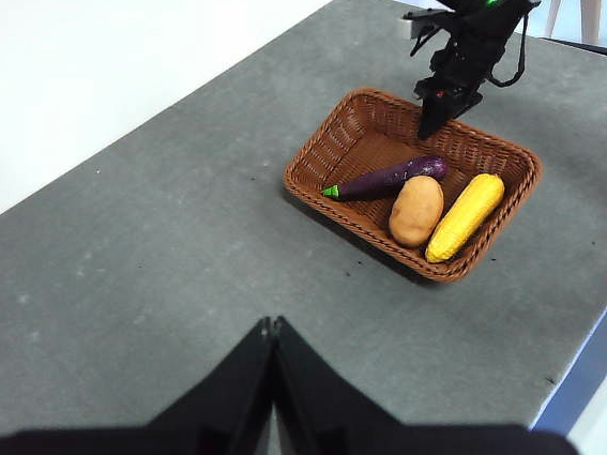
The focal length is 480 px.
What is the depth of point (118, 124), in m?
0.889
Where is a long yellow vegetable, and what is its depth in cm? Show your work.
Position in the image: (480, 198)
Opposite edges: (451, 208), (475, 228)
Apparent size = sqrt((475 - 451)^2 + (228 - 208)^2) = 31 px
True size: about 3.7 cm
Depth = focal length * true size / apparent size = 480 * 3.7 / 31 = 57.3 cm
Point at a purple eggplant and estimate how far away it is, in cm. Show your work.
Position in the image: (369, 184)
Opposite edges: (324, 194), (446, 164)
Apparent size = sqrt((446 - 324)^2 + (194 - 164)^2) = 126 px
True size: about 16.6 cm
Depth = focal length * true size / apparent size = 480 * 16.6 / 126 = 63.2 cm
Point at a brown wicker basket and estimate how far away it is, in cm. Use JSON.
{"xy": [367, 134], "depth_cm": 76.4}
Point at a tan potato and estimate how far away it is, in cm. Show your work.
Position in the image: (418, 207)
Opposite edges: (399, 242), (434, 178)
Apparent size = sqrt((434 - 399)^2 + (242 - 178)^2) = 73 px
True size: about 9.4 cm
Depth = focal length * true size / apparent size = 480 * 9.4 / 73 = 61.8 cm
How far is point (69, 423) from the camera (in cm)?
55.5
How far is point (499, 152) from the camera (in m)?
0.614
